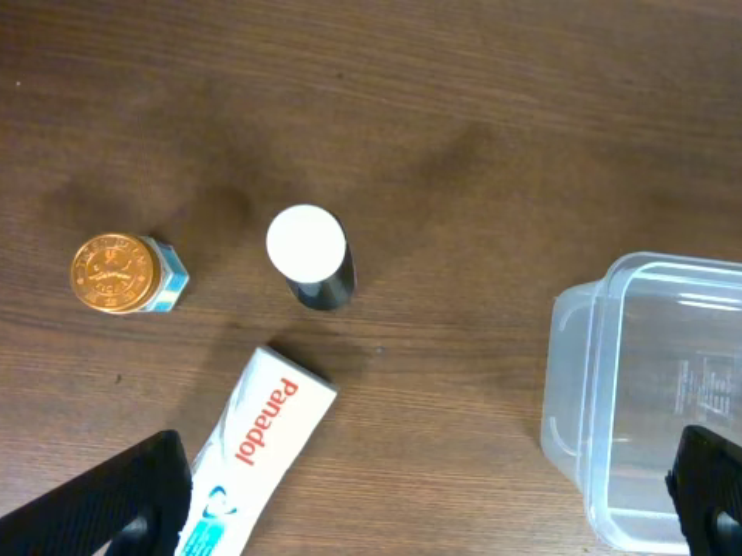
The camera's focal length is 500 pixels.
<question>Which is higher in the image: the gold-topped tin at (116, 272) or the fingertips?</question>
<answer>the gold-topped tin at (116, 272)</answer>
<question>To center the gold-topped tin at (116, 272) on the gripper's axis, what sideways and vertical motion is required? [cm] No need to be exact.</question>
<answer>15 centimetres left / 3 centimetres down</answer>
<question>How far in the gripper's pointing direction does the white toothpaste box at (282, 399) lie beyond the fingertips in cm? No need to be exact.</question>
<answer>14 centimetres</answer>
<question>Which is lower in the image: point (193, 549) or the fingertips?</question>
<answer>point (193, 549)</answer>
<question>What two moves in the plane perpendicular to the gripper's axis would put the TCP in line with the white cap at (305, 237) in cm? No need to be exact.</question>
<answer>5 centimetres left / 0 centimetres up</answer>
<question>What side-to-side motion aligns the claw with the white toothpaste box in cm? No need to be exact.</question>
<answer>8 centimetres left</answer>
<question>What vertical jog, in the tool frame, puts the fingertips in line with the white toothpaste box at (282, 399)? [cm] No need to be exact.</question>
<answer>10 centimetres down</answer>
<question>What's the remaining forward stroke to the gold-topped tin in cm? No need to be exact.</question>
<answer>15 centimetres</answer>
